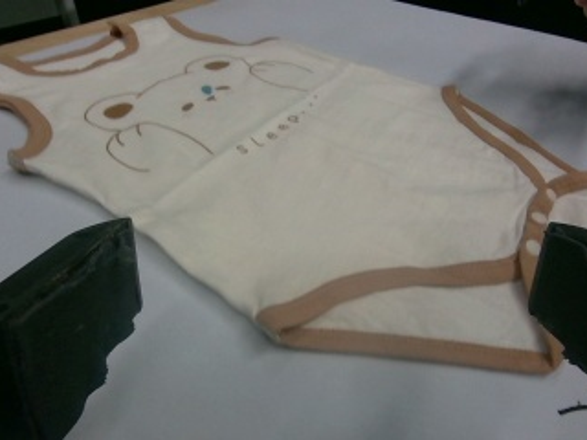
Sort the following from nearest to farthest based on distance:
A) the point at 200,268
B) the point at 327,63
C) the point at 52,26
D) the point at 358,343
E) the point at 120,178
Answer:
the point at 358,343 → the point at 200,268 → the point at 120,178 → the point at 327,63 → the point at 52,26

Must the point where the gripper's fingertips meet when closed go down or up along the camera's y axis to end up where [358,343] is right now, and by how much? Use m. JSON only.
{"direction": "down", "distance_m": 0.044}

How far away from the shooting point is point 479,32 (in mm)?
485

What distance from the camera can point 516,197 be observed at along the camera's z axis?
24.2cm

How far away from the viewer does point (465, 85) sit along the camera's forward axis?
367 millimetres

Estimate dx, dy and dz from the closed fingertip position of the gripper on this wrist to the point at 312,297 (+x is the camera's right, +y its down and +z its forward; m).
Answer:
(-0.002, 0.028, 0.066)

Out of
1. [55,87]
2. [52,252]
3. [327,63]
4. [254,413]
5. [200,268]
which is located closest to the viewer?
[52,252]

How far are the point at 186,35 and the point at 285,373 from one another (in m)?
0.384

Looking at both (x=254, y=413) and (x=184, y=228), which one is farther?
(x=184, y=228)

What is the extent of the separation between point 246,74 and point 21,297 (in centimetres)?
33.3

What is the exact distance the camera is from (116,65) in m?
0.361

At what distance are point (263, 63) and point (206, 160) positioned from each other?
164mm

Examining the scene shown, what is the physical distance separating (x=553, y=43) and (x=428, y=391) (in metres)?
0.496

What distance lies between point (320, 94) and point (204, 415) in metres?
0.266

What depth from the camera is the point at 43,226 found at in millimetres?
210

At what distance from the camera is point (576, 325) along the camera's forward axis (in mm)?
74

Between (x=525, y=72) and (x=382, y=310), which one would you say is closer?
(x=382, y=310)

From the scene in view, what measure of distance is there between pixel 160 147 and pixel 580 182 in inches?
10.79

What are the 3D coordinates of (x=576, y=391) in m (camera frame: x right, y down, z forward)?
(0.114, 0.069, 0.158)

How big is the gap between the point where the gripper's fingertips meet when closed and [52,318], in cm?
7.1

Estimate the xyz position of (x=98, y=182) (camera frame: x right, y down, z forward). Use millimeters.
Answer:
(-115, -22, 236)

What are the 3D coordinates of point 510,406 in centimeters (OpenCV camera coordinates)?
(8.4, 7.2, 15.2)

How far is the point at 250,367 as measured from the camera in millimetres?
158

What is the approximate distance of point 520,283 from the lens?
193 mm

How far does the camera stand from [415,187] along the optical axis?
0.246 meters

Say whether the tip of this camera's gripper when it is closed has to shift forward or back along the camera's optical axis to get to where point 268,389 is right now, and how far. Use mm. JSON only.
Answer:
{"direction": "forward", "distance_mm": 39}

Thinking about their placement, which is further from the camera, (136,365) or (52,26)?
(52,26)
